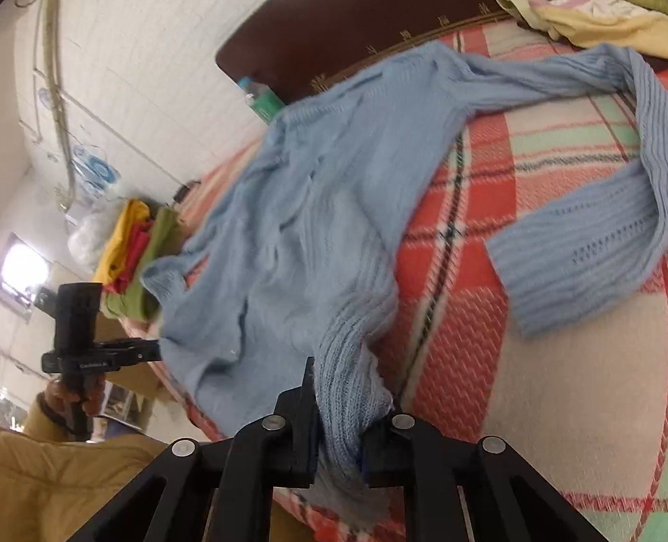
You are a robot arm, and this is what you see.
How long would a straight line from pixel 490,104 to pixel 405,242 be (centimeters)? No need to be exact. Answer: 14
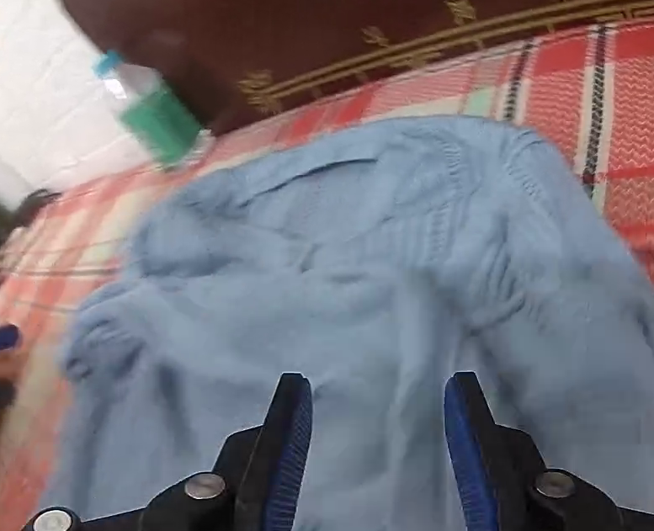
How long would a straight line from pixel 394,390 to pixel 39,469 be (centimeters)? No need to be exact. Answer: 34
